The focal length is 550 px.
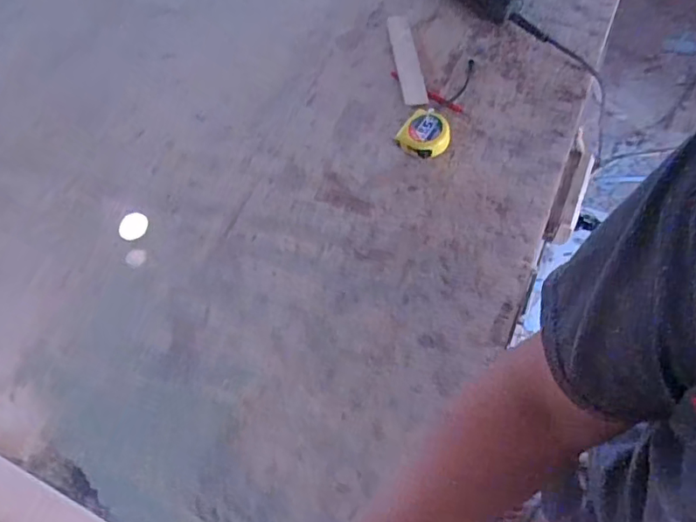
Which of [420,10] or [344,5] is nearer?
[420,10]

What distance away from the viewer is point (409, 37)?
870mm

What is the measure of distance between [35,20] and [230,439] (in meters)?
0.876

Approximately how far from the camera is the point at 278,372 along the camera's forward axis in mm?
674

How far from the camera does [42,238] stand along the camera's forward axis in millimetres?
787

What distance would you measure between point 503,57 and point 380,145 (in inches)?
9.72

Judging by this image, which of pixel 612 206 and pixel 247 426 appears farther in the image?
pixel 612 206

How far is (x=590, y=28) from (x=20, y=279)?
3.069 feet

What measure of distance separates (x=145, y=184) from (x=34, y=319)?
228 millimetres

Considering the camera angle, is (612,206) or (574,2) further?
(612,206)

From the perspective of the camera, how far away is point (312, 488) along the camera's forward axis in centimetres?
61.4

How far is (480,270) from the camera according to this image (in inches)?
27.76

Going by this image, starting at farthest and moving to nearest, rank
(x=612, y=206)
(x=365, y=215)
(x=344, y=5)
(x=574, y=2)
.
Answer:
(x=612, y=206)
(x=344, y=5)
(x=574, y=2)
(x=365, y=215)

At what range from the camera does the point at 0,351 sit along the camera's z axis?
28.85 inches

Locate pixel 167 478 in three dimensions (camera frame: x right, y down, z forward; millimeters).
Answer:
(-201, 243, 643)

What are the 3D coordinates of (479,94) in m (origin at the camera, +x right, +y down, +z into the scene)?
(0.202, -0.254, 0.816)

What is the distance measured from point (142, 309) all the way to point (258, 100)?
0.365 m

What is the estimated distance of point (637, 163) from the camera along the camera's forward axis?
155.4cm

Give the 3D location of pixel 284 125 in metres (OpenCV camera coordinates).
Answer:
(-0.100, -0.216, 0.866)

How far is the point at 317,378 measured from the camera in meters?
0.664

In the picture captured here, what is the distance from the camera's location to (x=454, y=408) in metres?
0.627

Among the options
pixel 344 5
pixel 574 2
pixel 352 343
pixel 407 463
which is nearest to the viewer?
pixel 407 463

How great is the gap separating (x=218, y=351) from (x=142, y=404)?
105 mm
